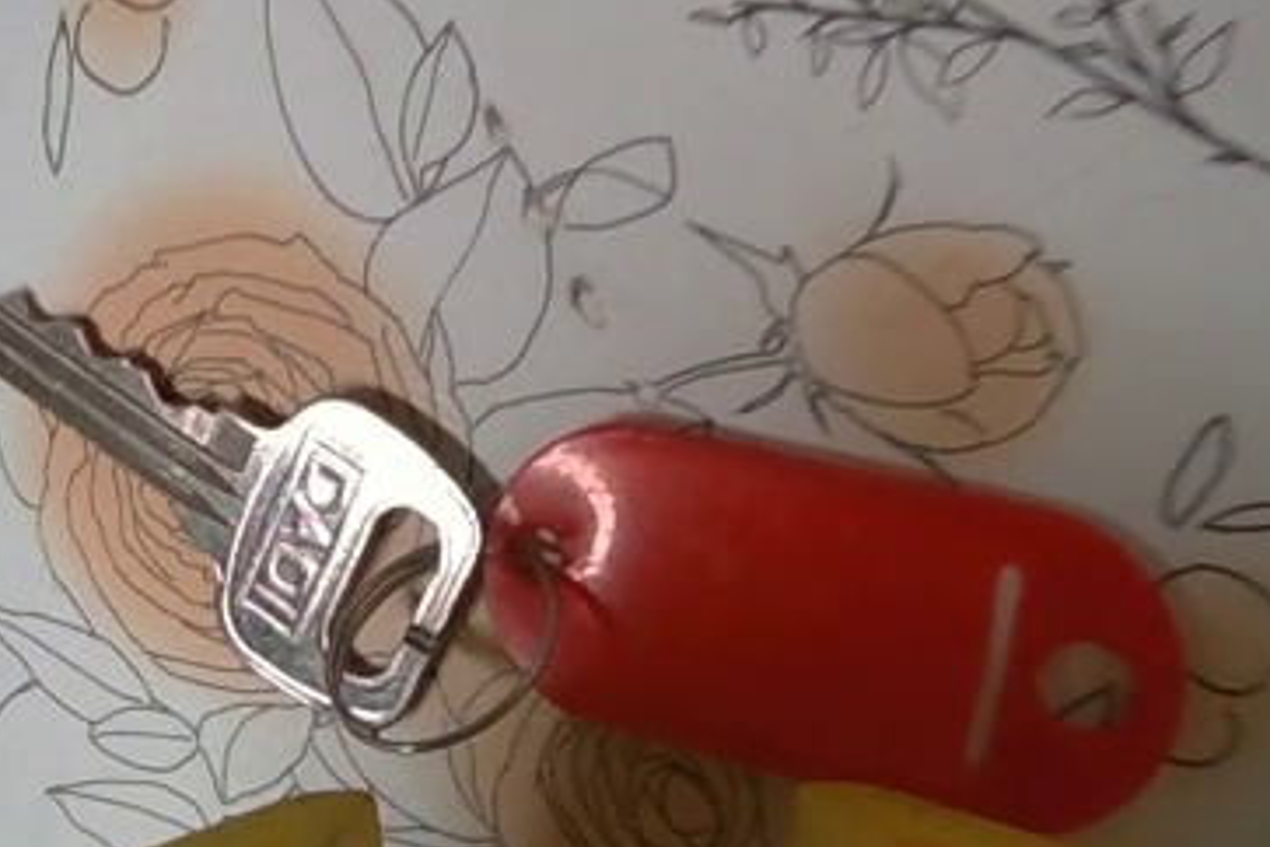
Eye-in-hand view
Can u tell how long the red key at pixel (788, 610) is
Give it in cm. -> 4.9 cm.
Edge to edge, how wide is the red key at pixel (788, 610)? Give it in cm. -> 2.3 cm.
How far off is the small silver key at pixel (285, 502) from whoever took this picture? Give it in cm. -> 11.1 cm.
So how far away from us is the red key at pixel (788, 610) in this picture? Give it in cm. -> 9.5 cm.
